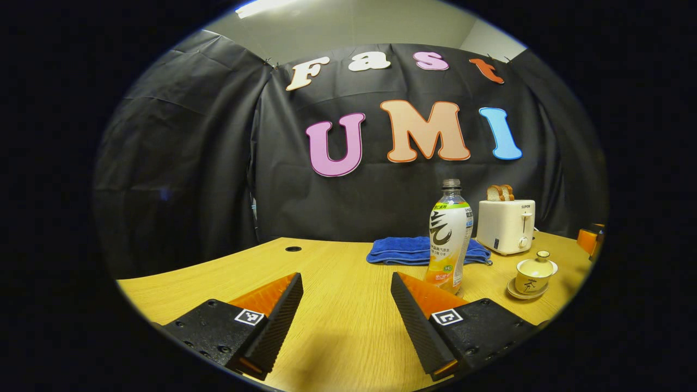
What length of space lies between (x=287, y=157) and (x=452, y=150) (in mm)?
762

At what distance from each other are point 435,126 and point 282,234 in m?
0.896

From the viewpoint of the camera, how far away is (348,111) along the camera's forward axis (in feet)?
2.379

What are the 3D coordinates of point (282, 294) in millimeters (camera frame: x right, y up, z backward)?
(-48, -77, -101)

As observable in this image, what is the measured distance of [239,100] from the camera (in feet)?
2.199

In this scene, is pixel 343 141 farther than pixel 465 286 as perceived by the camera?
Yes

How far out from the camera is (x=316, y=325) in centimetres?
17.5

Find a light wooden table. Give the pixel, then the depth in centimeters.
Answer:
(337,321), 18.9 centimeters

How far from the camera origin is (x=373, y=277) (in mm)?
346

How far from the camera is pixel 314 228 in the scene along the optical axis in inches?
31.19

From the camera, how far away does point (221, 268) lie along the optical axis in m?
0.327

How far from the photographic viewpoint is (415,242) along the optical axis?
0.475 meters

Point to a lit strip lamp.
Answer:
[261,7]

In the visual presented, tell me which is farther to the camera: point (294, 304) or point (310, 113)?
point (310, 113)

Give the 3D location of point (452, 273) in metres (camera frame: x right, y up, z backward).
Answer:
(0.150, -0.123, -0.202)

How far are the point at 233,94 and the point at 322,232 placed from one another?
3.215 feet

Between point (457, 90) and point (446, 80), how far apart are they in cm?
8.7

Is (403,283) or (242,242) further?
(242,242)

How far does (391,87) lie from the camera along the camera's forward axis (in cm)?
66.4
